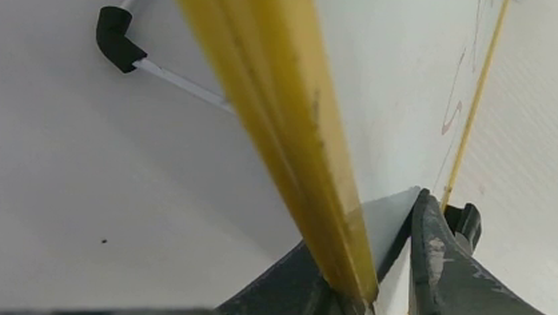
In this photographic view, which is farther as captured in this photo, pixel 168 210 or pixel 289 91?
pixel 168 210

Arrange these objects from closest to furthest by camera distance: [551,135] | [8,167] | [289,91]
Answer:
[289,91] < [8,167] < [551,135]

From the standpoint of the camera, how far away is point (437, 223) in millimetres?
114

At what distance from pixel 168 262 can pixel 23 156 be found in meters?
0.06

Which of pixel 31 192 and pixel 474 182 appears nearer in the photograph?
pixel 31 192

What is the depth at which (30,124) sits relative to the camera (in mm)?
214

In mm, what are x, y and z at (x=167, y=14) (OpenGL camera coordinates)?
(-42, 56, -233)

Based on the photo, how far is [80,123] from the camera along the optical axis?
21.9 centimetres

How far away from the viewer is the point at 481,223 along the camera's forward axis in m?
0.26

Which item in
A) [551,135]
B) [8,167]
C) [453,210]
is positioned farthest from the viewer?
[551,135]

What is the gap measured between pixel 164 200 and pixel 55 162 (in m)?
0.04

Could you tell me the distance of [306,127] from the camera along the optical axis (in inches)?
2.50

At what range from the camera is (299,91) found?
0.06m

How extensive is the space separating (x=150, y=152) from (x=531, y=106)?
7.49 inches

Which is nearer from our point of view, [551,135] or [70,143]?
[70,143]

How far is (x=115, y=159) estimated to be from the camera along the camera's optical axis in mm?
221

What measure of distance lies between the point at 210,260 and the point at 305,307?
151 millimetres

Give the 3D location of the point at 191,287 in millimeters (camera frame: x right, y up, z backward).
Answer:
(-31, -47, -223)

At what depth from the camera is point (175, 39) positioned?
23.3 cm

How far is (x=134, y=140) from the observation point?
0.22 metres

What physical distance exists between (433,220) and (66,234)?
142 mm

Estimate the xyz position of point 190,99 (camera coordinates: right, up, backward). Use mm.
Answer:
(-33, 23, -232)
